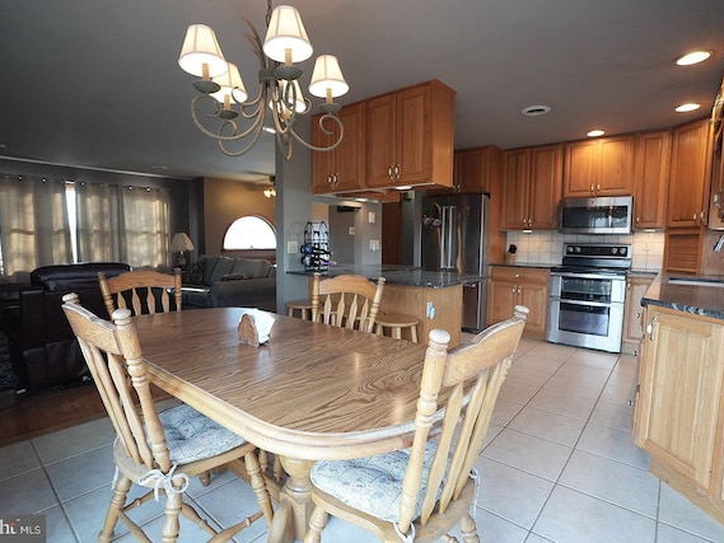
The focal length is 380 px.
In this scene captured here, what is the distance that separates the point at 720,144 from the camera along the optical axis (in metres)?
2.25

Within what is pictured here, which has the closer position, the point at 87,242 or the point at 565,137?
the point at 565,137

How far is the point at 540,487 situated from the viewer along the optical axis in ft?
5.66

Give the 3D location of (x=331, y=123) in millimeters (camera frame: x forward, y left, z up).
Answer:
(3307, 263, 1277)

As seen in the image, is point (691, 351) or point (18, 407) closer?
point (691, 351)

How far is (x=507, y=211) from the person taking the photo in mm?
4653

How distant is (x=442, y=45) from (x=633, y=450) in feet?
8.04

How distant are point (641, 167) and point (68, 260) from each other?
25.8 feet

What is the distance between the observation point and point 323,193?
137 inches

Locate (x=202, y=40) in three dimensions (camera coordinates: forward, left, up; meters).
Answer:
(1.41, 0.59, 0.85)

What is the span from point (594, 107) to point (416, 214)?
7.59 feet

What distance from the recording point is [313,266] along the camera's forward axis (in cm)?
345

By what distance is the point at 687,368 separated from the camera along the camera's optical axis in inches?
64.3

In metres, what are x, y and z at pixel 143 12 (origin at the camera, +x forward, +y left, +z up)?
(1.89, 1.07, 1.28)

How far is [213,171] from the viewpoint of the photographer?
6377 mm

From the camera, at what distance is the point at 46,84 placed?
2831mm

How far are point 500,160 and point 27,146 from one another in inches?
230

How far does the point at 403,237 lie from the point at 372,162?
247 centimetres

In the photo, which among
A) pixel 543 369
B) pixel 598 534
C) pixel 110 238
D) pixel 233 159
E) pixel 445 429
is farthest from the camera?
pixel 110 238

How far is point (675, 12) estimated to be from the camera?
1801mm

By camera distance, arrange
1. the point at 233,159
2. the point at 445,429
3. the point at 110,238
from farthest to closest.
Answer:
the point at 110,238
the point at 233,159
the point at 445,429

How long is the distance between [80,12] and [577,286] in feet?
14.5

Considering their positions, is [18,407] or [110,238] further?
[110,238]
